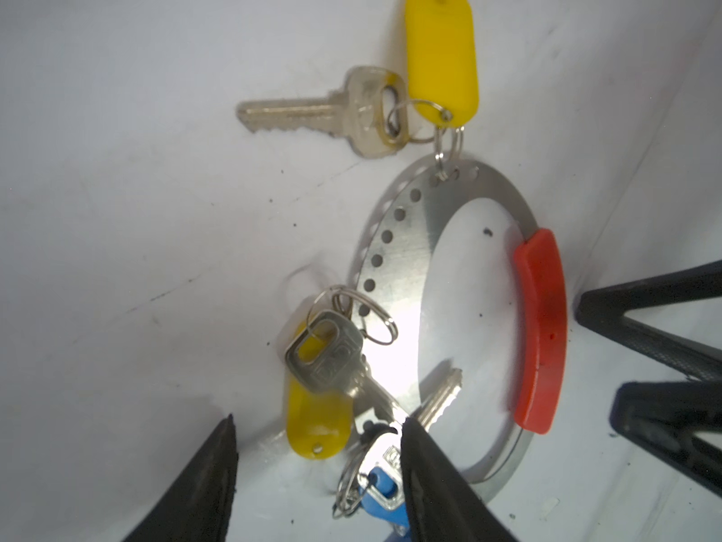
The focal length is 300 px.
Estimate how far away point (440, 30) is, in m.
0.092
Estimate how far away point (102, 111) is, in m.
0.077
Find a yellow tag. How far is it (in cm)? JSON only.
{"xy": [440, 32], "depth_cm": 9.2}
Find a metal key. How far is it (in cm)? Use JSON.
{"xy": [349, 114], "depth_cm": 9.5}
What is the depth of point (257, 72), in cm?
8.6
